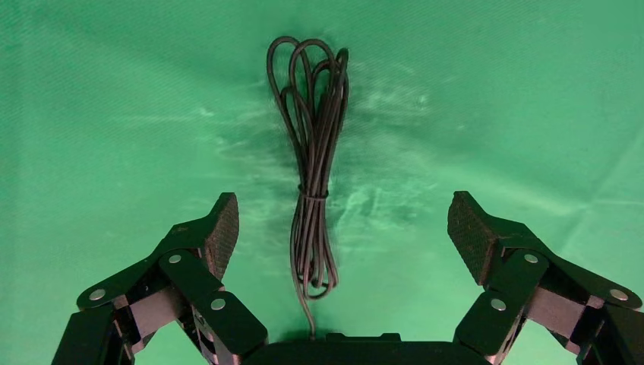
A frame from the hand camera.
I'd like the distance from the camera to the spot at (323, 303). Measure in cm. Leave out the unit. 23.0
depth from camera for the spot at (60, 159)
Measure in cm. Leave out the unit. 17.4
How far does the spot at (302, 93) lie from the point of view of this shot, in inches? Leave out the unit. 7.0
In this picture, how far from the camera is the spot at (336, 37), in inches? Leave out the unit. 6.8
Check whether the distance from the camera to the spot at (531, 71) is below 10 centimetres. No.
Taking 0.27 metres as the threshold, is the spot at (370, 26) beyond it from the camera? No.
